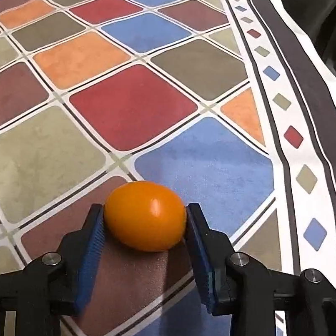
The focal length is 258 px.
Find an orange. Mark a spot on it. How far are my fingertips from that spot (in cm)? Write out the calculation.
Where the fingertips would meet: at (146, 212), depth ≈ 12.9 cm
Orange: at (146, 215), depth ≈ 10.2 cm
Forward = object depth - fingertip depth = 10.2 - 12.9 = -2.7 cm
Right of the fingertips ≈ 0.0 cm
Down from the fingertips ≈ -0.7 cm
Straight-line distance = √(forward² + right² + down²) = √((-2.7)² + 0.0² + (-0.7)²) = 2.8 cm
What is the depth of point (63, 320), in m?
0.09
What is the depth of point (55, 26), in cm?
25.0
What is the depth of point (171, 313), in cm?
9.9
